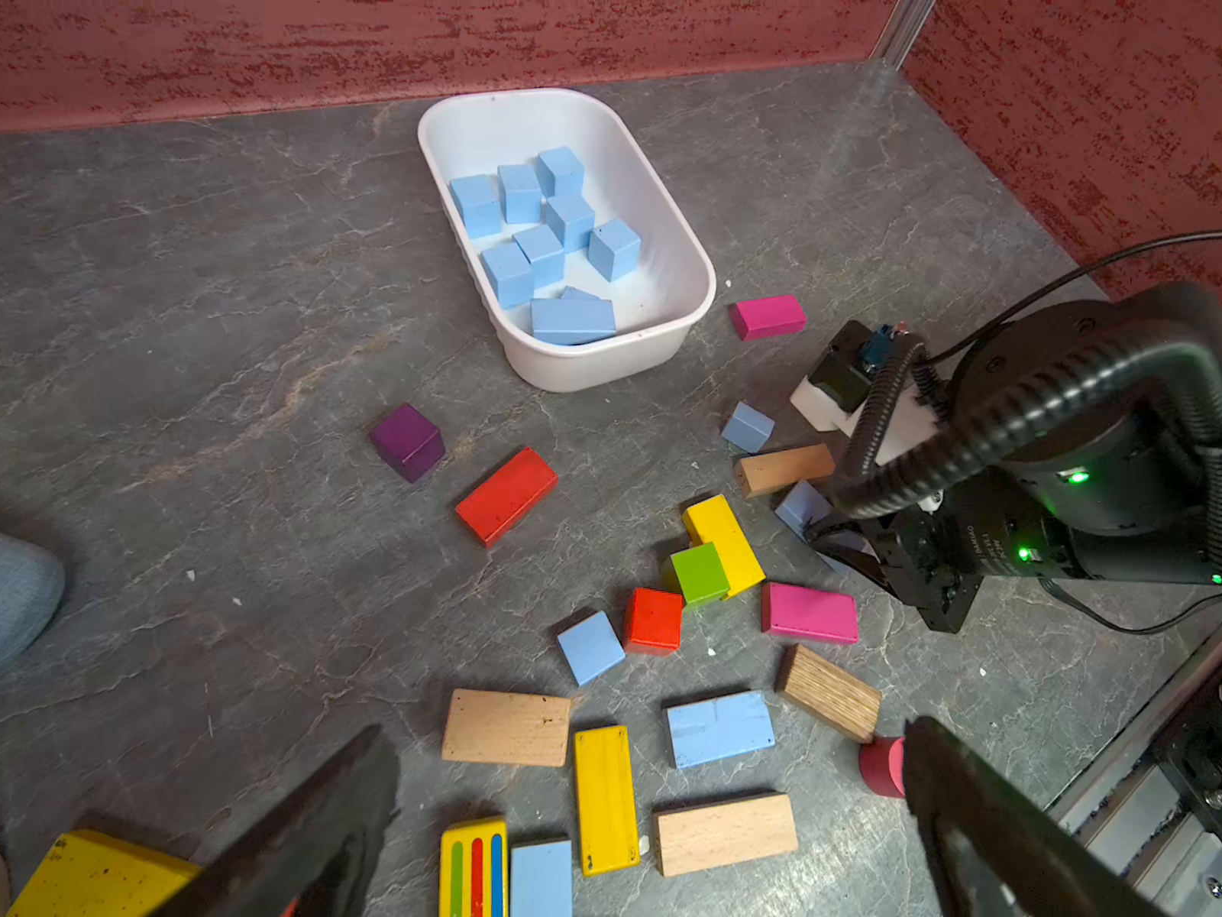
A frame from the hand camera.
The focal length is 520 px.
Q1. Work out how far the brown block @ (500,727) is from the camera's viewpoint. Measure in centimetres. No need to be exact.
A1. About 26 cm.

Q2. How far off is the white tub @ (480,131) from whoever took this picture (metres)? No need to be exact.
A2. About 0.42 m.

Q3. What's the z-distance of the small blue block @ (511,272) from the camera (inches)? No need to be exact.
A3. About 15 in.

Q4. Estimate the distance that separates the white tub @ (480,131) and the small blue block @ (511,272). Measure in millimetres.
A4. About 133 mm.

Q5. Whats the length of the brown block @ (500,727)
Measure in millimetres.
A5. About 59 mm.

